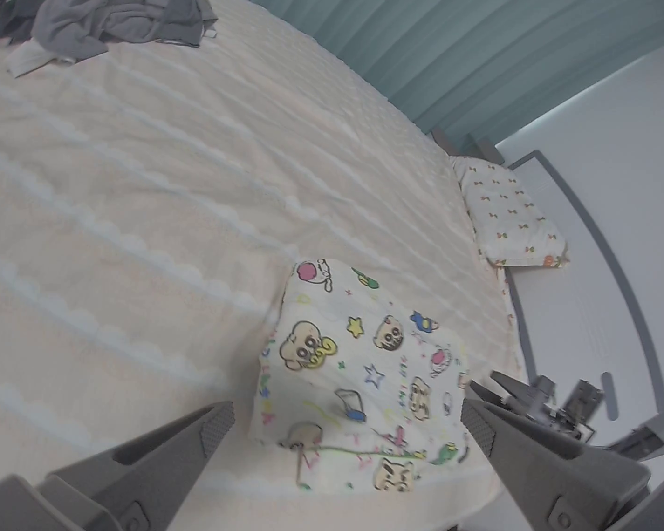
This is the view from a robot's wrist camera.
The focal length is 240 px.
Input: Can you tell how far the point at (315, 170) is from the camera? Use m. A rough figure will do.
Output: About 0.38 meters
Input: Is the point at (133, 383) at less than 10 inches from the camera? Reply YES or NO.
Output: YES
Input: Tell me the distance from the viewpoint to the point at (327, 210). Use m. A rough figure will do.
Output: About 0.35 meters
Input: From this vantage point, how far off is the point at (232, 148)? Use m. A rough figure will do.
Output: About 0.30 meters
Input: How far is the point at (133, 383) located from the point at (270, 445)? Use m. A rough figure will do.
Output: About 0.12 meters
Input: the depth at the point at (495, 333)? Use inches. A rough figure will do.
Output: About 23 inches
